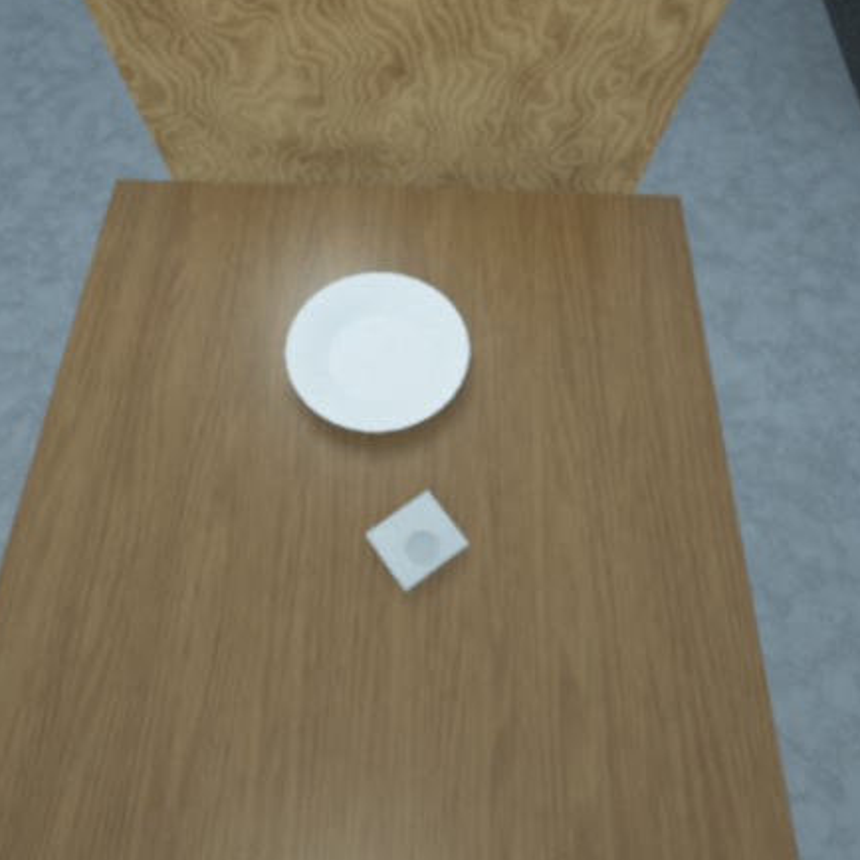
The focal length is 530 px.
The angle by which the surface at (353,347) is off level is 0 deg.
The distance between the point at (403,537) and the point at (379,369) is 0.16 m.
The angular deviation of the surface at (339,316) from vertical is 64 deg.
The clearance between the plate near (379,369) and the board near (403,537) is 0.06 m.
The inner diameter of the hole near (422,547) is 0.03 m.
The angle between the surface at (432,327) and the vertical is 64 deg.
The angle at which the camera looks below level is 66 deg.
